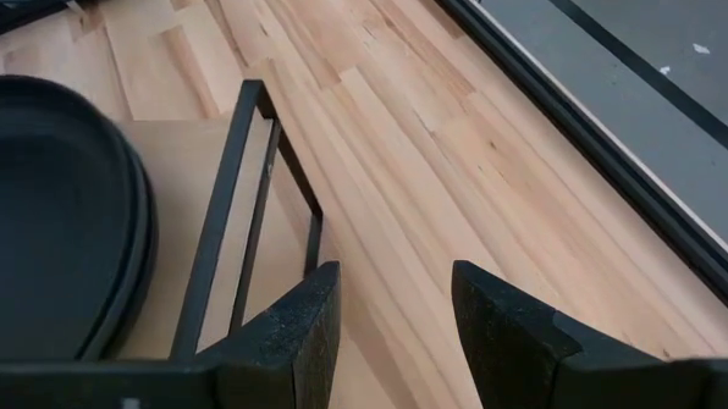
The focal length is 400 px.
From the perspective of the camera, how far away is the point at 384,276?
349mm

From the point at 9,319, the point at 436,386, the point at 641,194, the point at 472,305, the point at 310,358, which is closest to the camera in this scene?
the point at 310,358

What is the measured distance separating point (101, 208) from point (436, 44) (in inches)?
15.52

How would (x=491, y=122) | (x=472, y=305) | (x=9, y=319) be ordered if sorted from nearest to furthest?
(x=472, y=305) → (x=9, y=319) → (x=491, y=122)

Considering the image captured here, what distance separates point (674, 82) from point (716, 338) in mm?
1592

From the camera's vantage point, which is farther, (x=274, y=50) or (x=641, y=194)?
(x=274, y=50)

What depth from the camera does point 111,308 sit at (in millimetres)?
162

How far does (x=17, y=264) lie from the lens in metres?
0.197

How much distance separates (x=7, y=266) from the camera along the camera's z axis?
198mm

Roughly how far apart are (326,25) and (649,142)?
137.2cm

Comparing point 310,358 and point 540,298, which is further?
point 540,298

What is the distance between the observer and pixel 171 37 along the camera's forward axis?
515 millimetres

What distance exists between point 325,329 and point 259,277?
293mm

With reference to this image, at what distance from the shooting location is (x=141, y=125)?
25.5 cm

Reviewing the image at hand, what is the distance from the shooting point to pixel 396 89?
44.1cm

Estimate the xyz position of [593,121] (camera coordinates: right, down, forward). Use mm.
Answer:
(223, -81, 385)

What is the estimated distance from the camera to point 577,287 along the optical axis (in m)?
0.330

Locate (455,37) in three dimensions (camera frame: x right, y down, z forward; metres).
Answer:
(0.107, -0.197, 0.468)

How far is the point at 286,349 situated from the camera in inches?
2.36

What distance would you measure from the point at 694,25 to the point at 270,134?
205.8 centimetres

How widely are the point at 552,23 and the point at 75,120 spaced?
1.899m

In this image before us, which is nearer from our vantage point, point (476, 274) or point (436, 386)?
point (476, 274)

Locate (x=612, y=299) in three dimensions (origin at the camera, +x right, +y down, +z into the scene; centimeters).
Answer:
(20.5, 7.9, 32.4)
